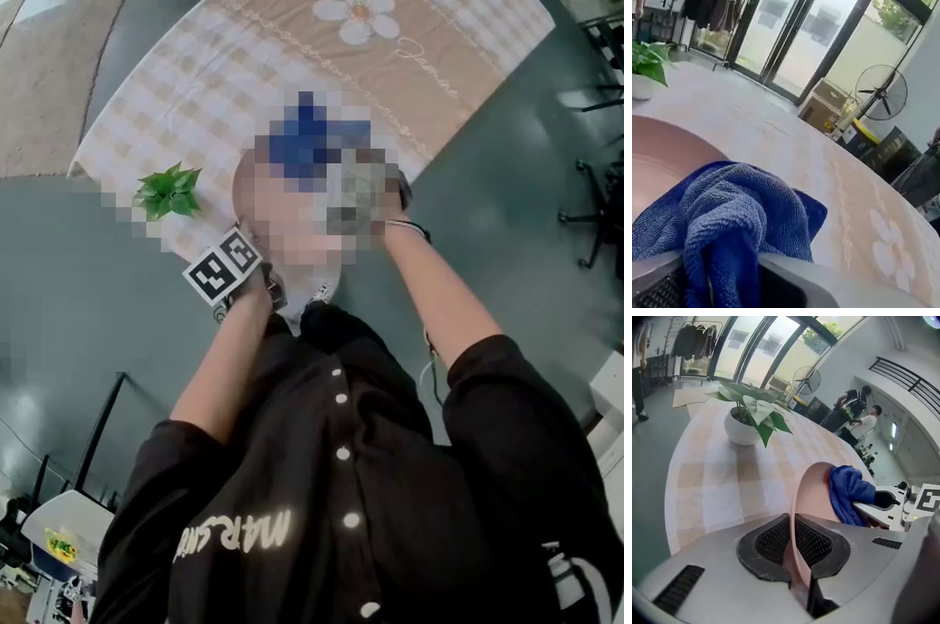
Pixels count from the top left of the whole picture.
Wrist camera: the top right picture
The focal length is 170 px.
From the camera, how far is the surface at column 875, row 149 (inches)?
105.0 in
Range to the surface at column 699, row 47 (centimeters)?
286.2 cm
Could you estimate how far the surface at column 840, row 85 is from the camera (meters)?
3.016 m
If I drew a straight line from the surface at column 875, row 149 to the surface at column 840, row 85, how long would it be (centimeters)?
122.4 cm
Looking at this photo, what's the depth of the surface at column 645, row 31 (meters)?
2.079 m
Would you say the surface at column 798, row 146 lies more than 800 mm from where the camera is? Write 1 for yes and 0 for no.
0
